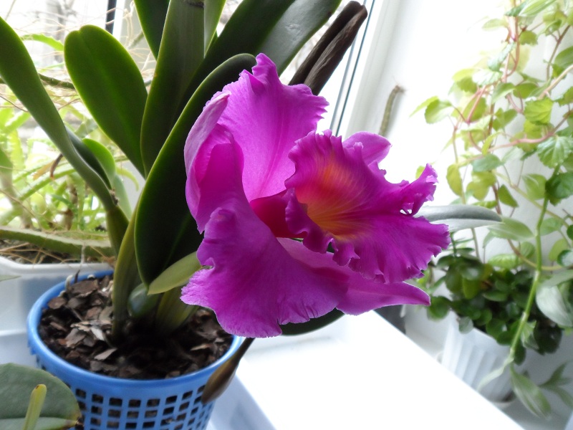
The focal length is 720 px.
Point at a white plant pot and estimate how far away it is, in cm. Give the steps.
Position in the image: (476, 360)
Endpoints: (448, 329), (508, 395)
Span in the image = √((508 - 448)² + (395 - 329)²) = 89 px
Actual span ≈ 10.4 cm
Depth = focal length · actual span / span in the image = 720 · 10.4 / 89 = 84.1 cm
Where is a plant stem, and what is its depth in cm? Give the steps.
Position in the image: (533, 283)
Endpoints: (512, 359), (548, 197)
Span in the image = √((548 - 512)² + (359 - 197)²) = 166 px
Actual span ≈ 17.3 cm
Depth = focal length · actual span / span in the image = 720 · 17.3 / 166 = 75.0 cm
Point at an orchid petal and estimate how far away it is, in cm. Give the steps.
Position in the image: (256, 254)
Endpoints: (205, 170), (286, 321)
Span in the image = √((286 - 205)² + (321 - 170)²) = 171 px
Actual span ≈ 7.9 cm
Depth = focal length · actual span / span in the image = 720 · 7.9 / 171 = 33.3 cm
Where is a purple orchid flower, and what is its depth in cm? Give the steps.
Position in the image: (298, 211)
Endpoints: (199, 117), (427, 304)
Span in the image = √((427 - 199)² + (304 - 117)²) = 295 px
Actual span ≈ 14.8 cm
Depth = focal length · actual span / span in the image = 720 · 14.8 / 295 = 36.1 cm
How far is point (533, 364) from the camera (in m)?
0.856
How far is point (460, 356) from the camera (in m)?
0.845
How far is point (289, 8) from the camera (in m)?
0.472
